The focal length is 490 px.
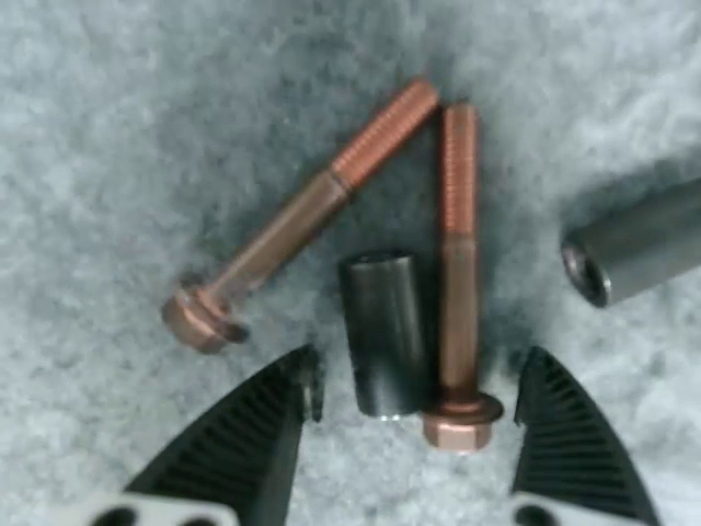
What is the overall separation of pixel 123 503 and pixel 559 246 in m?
0.101

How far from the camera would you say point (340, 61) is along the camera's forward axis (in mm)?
111

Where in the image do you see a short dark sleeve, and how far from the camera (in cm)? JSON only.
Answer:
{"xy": [383, 334], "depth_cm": 10.8}

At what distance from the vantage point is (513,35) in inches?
4.38

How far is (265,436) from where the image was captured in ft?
0.307

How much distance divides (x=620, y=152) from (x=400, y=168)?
5.1 cm

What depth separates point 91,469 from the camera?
122mm

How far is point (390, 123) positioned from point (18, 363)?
104 millimetres

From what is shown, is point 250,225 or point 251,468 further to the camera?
point 250,225

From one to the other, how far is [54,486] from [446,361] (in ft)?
0.333

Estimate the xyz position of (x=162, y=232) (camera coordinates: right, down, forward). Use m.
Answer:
(-0.047, -0.007, 0.115)

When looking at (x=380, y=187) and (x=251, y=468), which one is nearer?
(x=251, y=468)

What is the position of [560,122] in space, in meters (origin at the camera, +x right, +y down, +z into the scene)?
(0.045, -0.033, 0.114)

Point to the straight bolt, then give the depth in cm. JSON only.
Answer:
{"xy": [458, 274], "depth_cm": 11.1}

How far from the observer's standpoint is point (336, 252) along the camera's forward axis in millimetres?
117

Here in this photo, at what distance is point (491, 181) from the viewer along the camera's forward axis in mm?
116

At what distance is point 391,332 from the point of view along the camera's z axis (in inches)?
4.23

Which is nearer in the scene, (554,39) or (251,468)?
(251,468)

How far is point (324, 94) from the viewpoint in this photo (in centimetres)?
11.2
